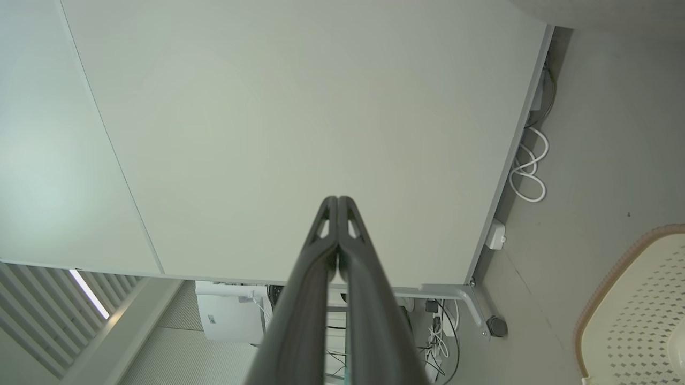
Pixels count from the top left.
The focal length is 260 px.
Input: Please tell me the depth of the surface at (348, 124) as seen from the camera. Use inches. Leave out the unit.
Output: 27.5
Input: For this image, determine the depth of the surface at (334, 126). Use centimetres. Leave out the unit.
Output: 70.4
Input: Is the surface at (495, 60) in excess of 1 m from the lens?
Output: No.
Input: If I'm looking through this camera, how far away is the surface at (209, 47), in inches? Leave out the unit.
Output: 24.3
